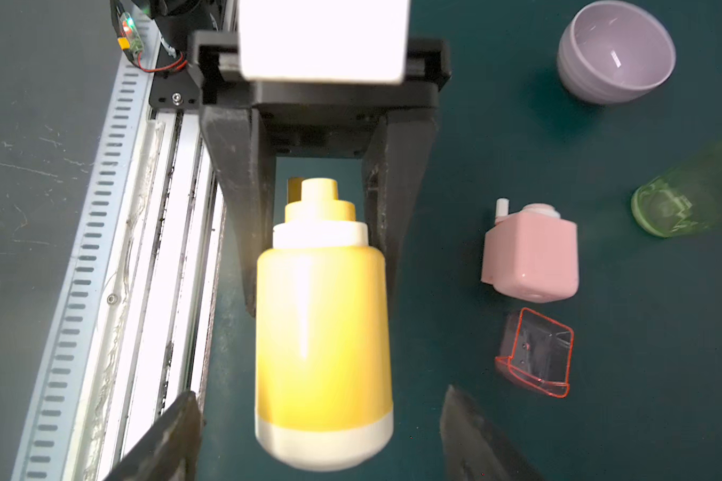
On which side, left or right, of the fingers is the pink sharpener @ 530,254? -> right
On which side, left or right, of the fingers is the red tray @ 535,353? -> right
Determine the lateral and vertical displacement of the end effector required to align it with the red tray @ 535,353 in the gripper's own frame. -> right: 21.7 centimeters, down: 19.6 centimeters
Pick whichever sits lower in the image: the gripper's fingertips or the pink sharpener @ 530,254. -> the gripper's fingertips
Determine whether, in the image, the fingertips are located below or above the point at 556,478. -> above
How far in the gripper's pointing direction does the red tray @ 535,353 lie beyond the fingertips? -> about 20.1 centimeters
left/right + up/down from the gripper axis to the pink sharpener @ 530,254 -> right: 18.6 centimeters, down: 8.9 centimeters
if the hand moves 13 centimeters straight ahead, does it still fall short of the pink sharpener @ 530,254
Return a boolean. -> true
